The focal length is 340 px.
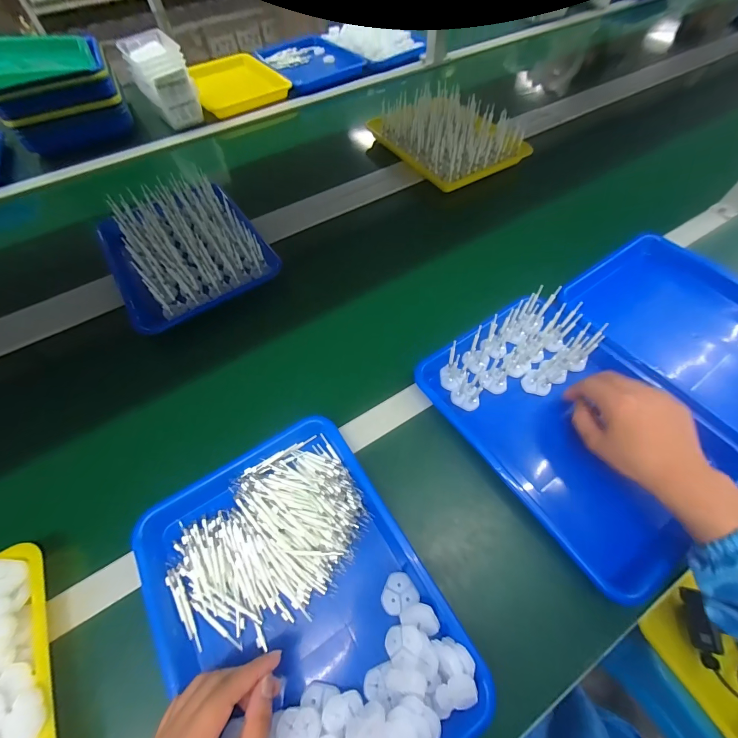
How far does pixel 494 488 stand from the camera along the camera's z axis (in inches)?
15.89

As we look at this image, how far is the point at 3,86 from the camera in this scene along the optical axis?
0.762 metres

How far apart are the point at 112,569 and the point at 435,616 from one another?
0.347 meters

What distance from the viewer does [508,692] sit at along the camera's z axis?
32.3 centimetres

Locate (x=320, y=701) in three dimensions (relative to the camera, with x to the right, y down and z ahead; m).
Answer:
(-0.044, 0.297, 0.304)

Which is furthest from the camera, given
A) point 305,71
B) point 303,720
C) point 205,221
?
point 305,71

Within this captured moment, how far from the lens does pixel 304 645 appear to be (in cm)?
33.4

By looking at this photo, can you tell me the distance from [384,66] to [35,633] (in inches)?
55.98

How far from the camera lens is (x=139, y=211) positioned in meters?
0.624

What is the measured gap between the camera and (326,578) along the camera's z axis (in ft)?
1.166

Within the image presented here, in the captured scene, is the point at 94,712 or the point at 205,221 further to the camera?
the point at 205,221

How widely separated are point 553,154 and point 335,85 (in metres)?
0.829

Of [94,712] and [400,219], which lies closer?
[94,712]

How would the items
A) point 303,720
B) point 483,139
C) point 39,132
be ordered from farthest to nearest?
point 39,132 > point 483,139 > point 303,720

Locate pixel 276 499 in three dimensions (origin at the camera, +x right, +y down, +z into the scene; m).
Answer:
(-0.103, 0.146, 0.380)

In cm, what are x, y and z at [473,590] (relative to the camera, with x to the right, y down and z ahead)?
(11.1, 23.7, 36.4)

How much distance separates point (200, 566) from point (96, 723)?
152 millimetres

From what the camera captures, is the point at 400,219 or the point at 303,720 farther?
the point at 400,219

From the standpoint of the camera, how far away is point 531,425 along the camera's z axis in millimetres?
446

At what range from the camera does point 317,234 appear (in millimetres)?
792

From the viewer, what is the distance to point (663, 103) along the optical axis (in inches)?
51.81

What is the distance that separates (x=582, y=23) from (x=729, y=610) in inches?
71.20

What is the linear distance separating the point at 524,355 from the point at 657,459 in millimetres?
187
